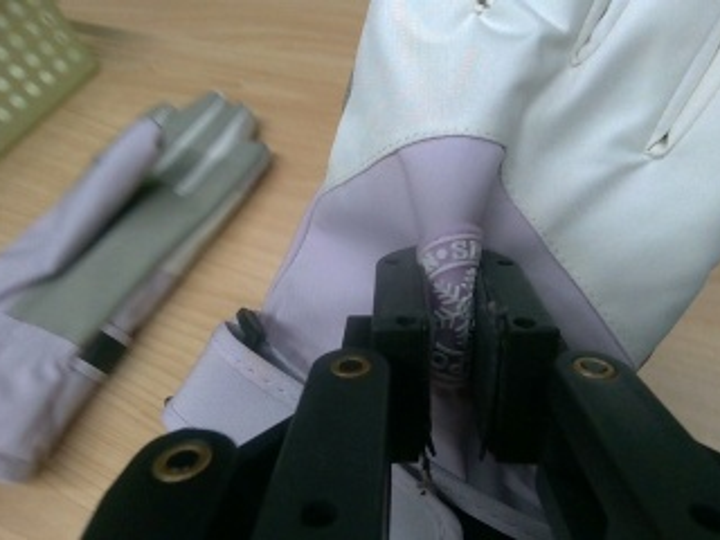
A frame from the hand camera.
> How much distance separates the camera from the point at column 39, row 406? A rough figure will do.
about 228 mm
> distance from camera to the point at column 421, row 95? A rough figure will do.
about 99 mm
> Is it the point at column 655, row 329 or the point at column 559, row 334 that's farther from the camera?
the point at column 655, row 329
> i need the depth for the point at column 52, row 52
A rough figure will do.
about 397 mm
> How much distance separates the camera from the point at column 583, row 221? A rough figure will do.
about 108 mm
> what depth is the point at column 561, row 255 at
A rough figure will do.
about 108 mm
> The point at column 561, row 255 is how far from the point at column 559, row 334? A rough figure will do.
about 42 mm
